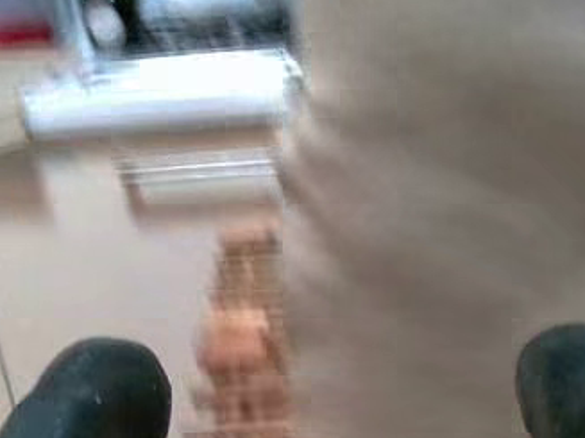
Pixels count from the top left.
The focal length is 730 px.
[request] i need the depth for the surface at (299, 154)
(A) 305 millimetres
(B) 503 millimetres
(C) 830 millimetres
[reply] A
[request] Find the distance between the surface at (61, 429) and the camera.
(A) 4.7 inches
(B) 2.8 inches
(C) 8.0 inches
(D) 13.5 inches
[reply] B
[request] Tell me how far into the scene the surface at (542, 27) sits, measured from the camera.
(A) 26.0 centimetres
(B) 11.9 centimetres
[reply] A
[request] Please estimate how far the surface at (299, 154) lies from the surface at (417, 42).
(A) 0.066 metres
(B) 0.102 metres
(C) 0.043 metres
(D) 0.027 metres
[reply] A
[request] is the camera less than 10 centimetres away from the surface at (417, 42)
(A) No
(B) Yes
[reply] A
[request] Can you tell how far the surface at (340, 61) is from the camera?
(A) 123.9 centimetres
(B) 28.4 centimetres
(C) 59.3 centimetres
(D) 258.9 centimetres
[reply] B
